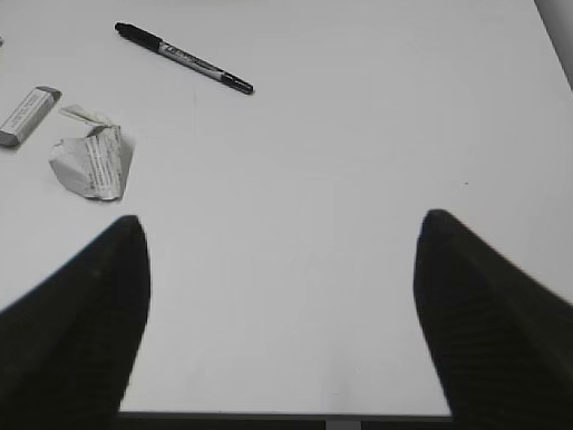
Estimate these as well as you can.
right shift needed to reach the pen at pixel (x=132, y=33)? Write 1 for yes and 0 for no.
0
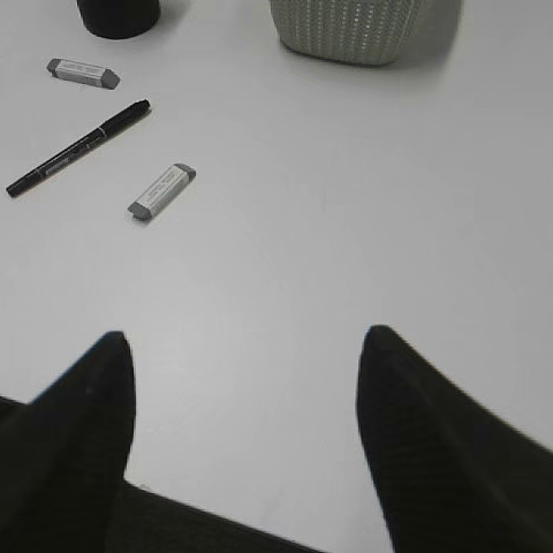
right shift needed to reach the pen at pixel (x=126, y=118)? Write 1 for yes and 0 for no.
0
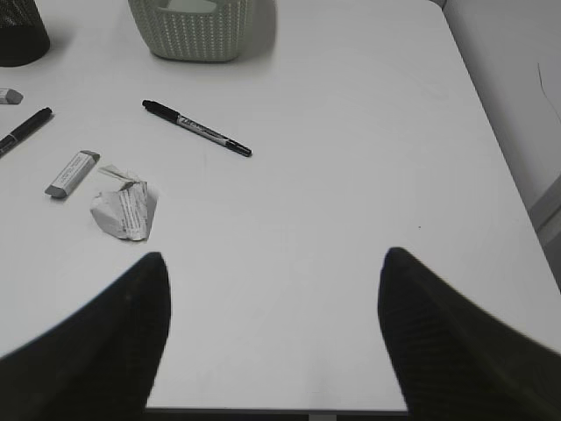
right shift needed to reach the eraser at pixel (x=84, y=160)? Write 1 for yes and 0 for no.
0
